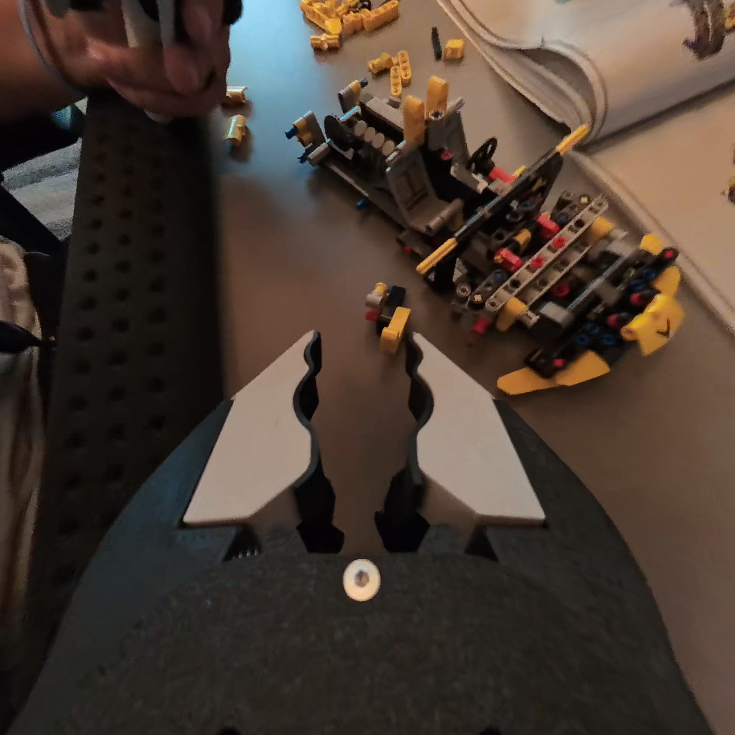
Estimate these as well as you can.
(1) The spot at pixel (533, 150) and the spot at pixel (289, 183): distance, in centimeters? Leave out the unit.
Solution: 17.1
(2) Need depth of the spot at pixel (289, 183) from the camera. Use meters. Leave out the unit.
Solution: 0.229
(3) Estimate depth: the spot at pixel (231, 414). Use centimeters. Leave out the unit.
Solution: 8.8
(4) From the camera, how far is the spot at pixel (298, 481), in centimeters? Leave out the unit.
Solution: 6.9
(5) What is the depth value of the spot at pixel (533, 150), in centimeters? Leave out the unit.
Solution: 20.8
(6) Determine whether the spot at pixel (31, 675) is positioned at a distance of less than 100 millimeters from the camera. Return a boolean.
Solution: false
